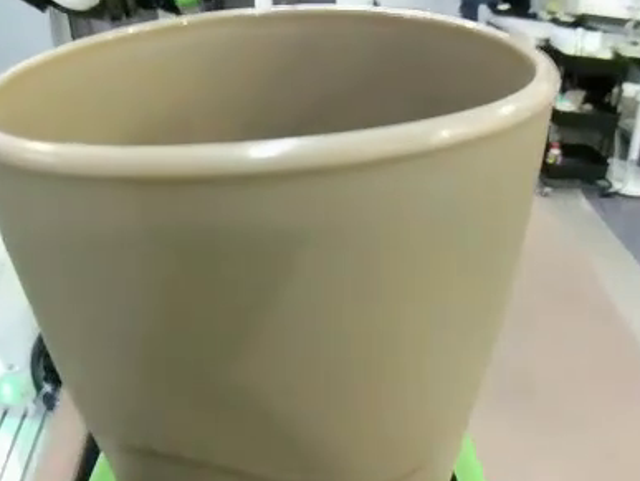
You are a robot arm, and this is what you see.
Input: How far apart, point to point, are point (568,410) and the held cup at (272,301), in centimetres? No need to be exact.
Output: The distance is about 52 centimetres.
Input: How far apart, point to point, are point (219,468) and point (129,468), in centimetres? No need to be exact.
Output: The distance is about 2 centimetres.
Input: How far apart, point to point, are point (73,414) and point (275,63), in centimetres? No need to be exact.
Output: The distance is about 47 centimetres.
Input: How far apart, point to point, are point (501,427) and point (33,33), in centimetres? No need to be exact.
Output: The distance is about 385 centimetres.
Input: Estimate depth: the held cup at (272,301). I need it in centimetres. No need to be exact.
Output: I'd estimate 6 centimetres.
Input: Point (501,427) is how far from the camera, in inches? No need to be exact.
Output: 19 inches, roughly.
